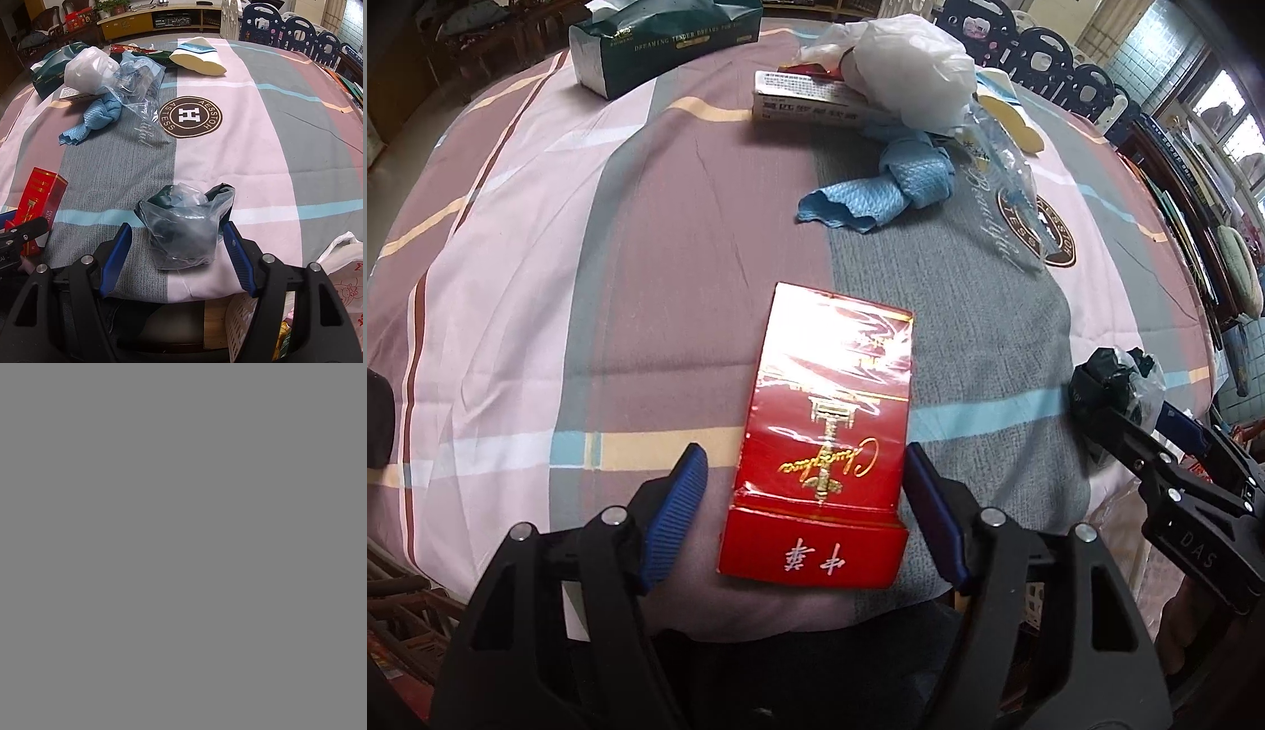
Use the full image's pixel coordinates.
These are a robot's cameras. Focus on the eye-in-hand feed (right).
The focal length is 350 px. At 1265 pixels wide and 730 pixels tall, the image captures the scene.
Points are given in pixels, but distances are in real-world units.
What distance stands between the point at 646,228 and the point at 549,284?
2.12 inches

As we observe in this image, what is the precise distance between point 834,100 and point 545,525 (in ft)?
0.826

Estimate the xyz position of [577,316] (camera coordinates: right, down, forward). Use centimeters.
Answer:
(-9.9, -2.0, 12.9)

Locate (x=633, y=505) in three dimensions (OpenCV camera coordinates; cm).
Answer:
(-4.5, 3.9, 7.9)

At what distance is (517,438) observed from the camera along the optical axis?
105 millimetres

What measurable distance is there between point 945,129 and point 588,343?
204 mm

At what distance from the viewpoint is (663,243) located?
0.475ft

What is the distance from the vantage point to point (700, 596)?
100mm

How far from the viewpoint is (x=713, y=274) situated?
0.471ft

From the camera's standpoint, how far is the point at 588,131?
162mm

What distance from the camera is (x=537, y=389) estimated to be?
0.115 metres

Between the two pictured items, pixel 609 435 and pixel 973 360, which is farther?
pixel 973 360

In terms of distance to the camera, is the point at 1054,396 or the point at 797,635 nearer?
the point at 797,635

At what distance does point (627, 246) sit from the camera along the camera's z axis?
5.58 inches

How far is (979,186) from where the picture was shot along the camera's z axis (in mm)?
195

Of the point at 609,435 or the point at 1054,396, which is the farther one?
the point at 1054,396

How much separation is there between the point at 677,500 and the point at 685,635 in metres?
0.067
